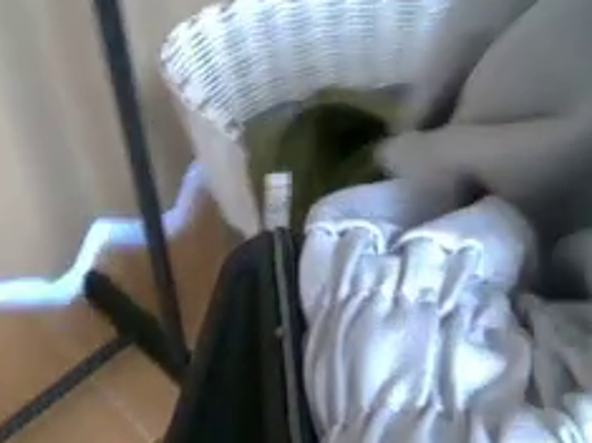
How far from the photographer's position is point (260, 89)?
34.68 inches

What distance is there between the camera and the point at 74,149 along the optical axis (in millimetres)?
996

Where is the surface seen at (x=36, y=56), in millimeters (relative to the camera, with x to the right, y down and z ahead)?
(-283, -178, 883)

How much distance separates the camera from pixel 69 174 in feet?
3.33

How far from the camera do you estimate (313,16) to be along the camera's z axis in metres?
0.84

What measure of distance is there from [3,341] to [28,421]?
13.2cm

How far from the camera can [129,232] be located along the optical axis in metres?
1.14

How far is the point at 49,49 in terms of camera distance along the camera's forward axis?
0.89 meters

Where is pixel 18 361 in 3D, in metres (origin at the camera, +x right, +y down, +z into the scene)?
(-0.366, 0.181, 1.038)

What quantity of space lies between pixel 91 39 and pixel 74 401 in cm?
43.9

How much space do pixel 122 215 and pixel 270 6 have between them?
42.0 cm

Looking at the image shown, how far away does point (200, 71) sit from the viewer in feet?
2.66

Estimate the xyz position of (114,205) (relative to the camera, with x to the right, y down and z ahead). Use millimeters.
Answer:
(-250, -23, 1103)

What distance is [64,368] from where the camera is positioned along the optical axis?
1.03m

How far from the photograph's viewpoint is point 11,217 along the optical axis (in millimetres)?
991

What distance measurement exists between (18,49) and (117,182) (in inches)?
10.32
